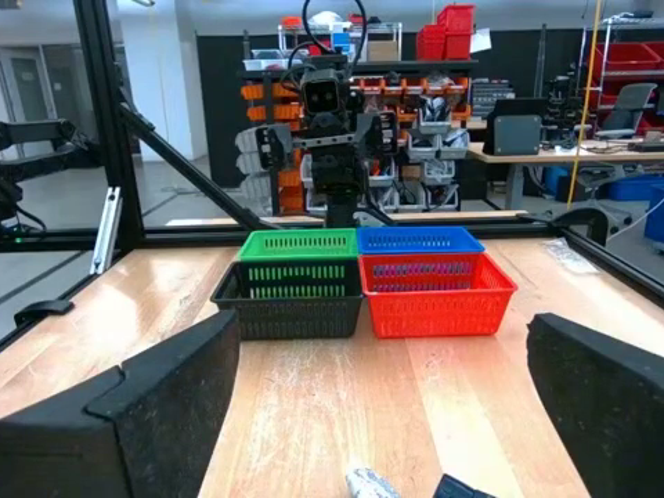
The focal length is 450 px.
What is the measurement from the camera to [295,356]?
434mm

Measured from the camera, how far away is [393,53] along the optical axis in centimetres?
239.4

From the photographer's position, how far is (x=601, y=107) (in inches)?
133.14

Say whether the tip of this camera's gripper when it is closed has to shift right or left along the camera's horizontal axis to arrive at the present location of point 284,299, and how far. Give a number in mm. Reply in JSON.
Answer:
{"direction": "left", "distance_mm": 58}

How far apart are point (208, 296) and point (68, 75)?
4.817 metres

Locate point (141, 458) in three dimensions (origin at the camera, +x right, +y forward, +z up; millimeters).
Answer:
(-28, 65, -30)

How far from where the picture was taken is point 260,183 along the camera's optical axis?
9.488 ft

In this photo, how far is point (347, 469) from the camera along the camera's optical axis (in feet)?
0.986

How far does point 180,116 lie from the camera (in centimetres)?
470.2

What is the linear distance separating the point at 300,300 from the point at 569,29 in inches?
175.51

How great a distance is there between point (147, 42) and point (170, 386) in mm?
5217

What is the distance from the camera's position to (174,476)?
7.5 centimetres

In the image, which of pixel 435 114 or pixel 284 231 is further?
pixel 435 114

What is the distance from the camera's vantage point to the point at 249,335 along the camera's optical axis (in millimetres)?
454

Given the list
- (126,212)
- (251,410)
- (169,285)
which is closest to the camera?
(251,410)

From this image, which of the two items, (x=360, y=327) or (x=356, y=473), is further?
(x=360, y=327)

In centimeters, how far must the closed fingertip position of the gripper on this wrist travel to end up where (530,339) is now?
3.5

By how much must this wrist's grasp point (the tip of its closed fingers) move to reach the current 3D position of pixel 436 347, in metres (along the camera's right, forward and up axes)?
(0.091, 0.330, -0.078)

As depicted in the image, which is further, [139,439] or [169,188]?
[169,188]

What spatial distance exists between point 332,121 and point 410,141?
5.634 ft

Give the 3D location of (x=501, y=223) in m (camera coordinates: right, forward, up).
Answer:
(0.297, 0.782, 0.045)

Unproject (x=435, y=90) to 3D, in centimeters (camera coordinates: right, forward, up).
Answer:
(50.2, 217.5, 77.0)

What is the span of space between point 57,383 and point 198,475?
39.8cm

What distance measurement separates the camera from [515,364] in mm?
407

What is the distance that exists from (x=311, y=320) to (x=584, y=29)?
448.4 cm

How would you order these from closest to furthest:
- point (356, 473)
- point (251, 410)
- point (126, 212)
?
point (356, 473) < point (251, 410) < point (126, 212)

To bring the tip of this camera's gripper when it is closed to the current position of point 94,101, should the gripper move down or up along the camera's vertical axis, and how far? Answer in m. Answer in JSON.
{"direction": "up", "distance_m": 0.242}
